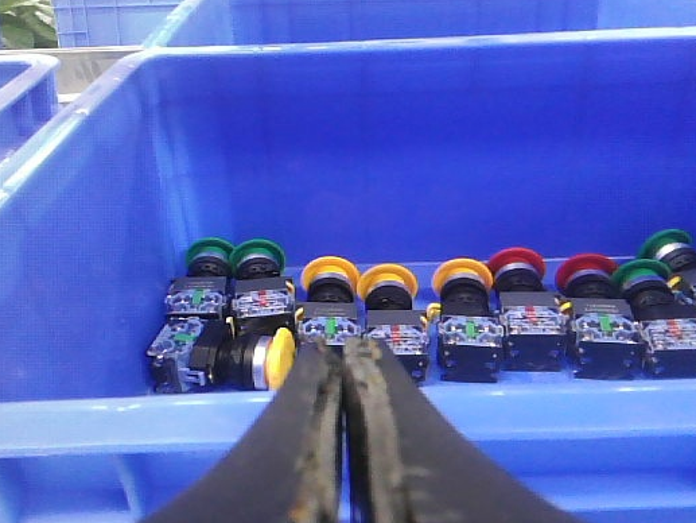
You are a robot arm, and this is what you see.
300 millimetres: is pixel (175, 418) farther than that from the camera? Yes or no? no
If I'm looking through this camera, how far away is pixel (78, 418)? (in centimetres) Maybe 14.3 centimetres.
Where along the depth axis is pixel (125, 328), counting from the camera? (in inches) Roughly 13.6 inches from the viewpoint.
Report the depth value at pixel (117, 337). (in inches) Depth: 13.0 inches.
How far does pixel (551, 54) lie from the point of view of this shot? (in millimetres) Close to 403 millimetres.
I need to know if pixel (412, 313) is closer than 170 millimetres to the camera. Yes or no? no
